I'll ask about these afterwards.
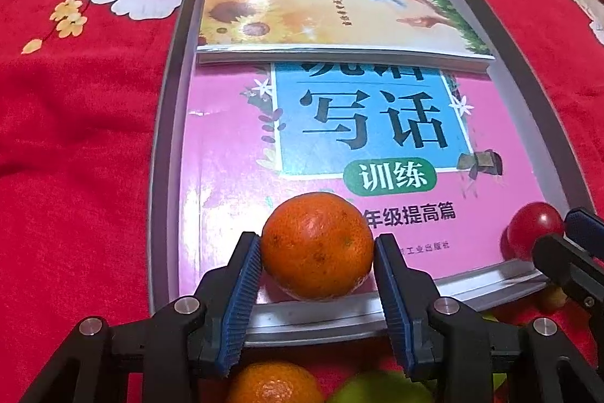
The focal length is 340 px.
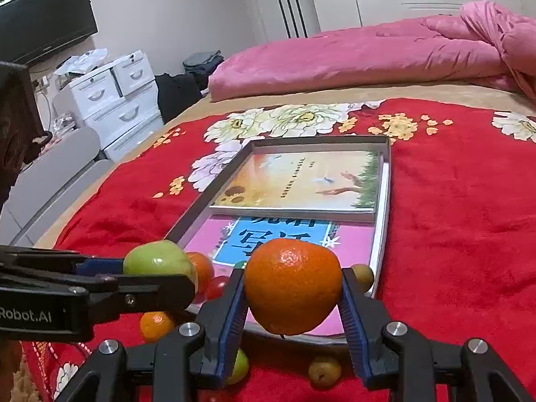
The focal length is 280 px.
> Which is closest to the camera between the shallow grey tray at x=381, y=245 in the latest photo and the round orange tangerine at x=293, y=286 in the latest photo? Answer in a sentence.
Depth-wise, of the shallow grey tray at x=381, y=245 in the latest photo and the round orange tangerine at x=293, y=286 in the latest photo, the nearer is the round orange tangerine.
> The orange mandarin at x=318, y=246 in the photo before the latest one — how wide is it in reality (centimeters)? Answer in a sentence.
The real-world width of the orange mandarin at x=318, y=246 in the photo before the latest one is close to 3.9 centimetres.
